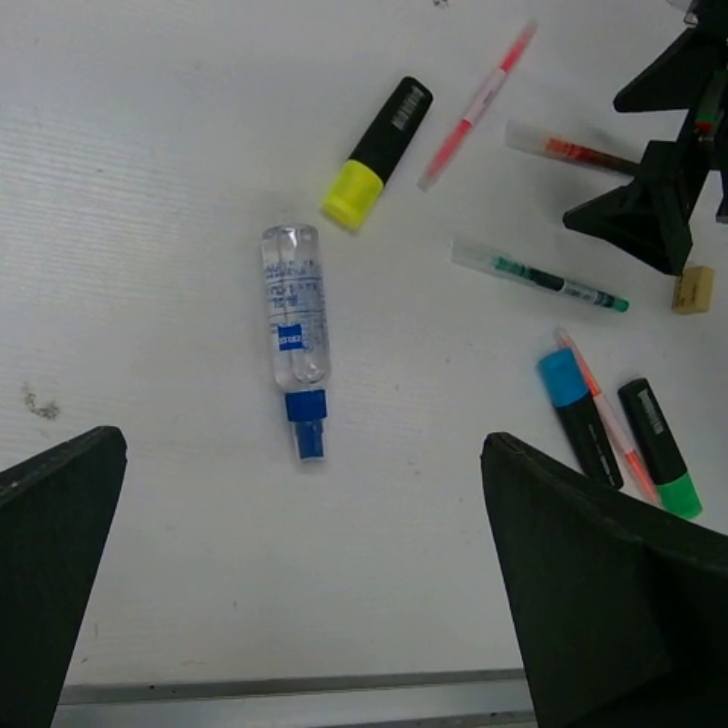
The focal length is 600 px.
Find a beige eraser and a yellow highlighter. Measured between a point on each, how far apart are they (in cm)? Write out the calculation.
Beige eraser: at (693, 288), depth ≈ 42.5 cm
Yellow highlighter: at (366, 173), depth ≈ 34.7 cm
Gap in the image plane ≈ 24.9 cm
Depth gap = 42.5 − 34.7 = 7.8 cm
Straight-line distance = √(gap in the image plane² + depth gap²) = √(24.9² + 7.8²) = 26.1 cm
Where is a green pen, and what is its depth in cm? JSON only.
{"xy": [481, 258], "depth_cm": 38.7}
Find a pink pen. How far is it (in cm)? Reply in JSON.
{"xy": [490, 87], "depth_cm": 39.2}
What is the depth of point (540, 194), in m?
0.405
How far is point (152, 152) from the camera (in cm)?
32.3
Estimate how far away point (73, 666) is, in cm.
29.8
